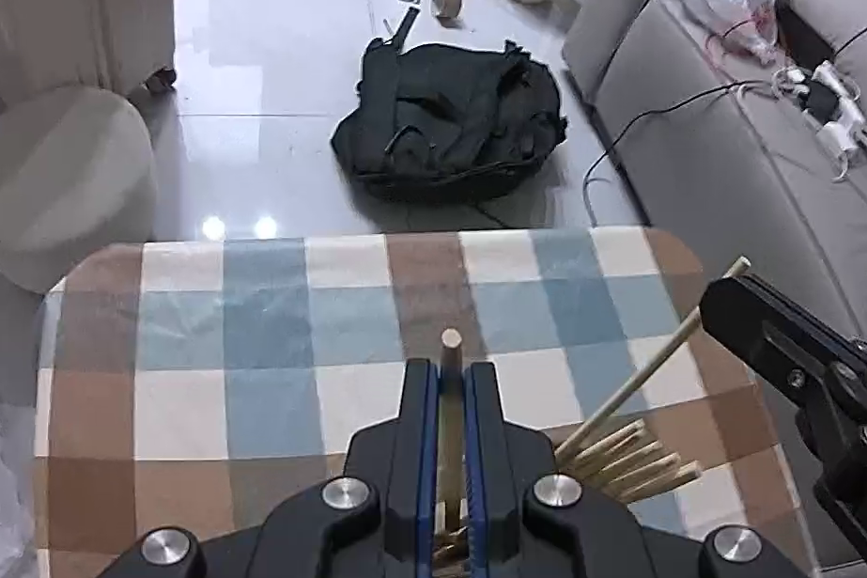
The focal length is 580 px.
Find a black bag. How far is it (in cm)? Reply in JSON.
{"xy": [449, 125], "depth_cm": 94.7}
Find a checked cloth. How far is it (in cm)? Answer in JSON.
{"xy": [209, 380], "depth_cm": 35.8}
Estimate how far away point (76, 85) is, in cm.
72.5
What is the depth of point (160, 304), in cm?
37.6
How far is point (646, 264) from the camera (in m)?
0.524
